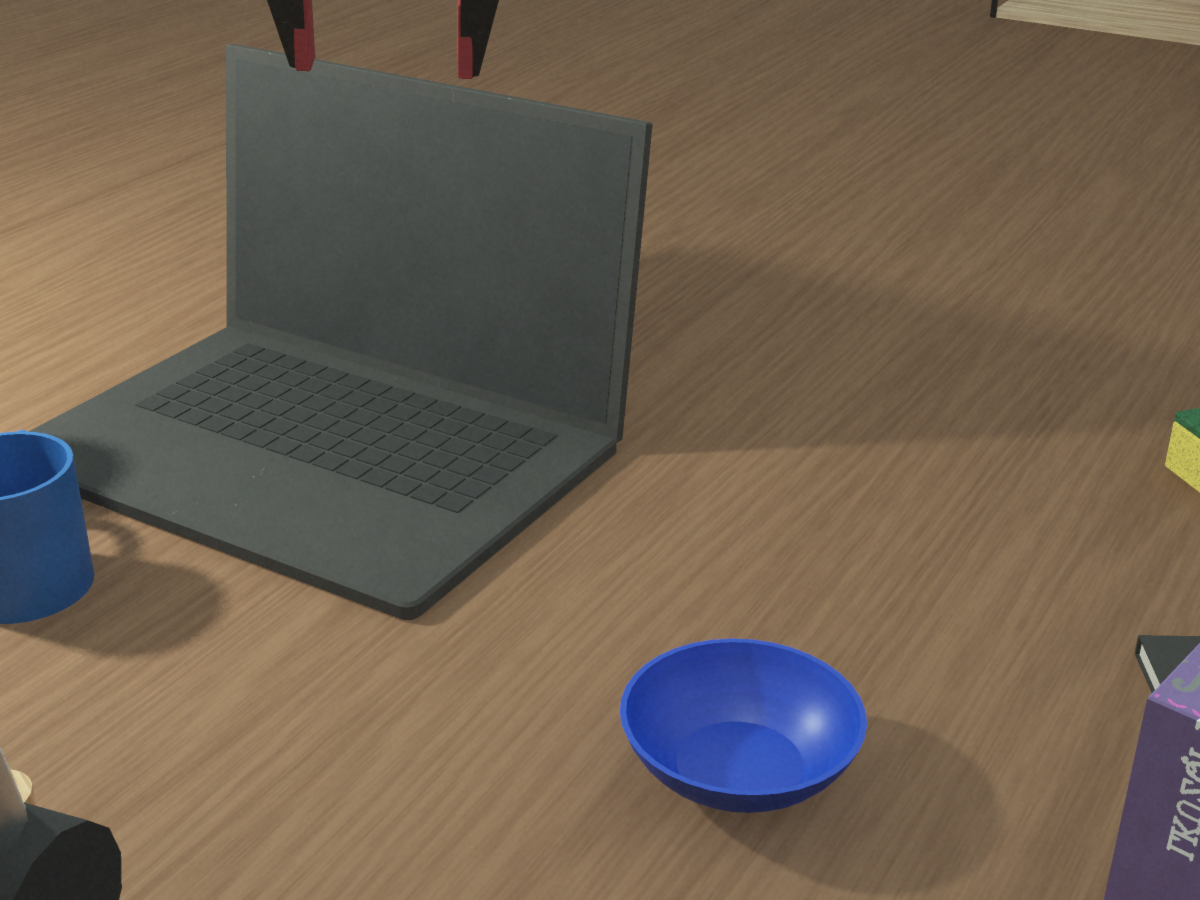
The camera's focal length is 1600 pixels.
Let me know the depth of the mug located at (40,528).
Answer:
I'd estimate 0.856 m.
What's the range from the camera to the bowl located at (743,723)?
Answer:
Around 0.796 m.
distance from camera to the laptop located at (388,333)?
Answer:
Close to 1.104 m.
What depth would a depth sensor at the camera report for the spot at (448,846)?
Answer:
The spot at (448,846) sits about 0.725 m away.
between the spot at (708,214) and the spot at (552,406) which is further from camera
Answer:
It's the spot at (708,214).
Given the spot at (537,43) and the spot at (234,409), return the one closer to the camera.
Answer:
The spot at (234,409).
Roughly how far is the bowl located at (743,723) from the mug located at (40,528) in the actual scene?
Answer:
Looks like 0.387 m.
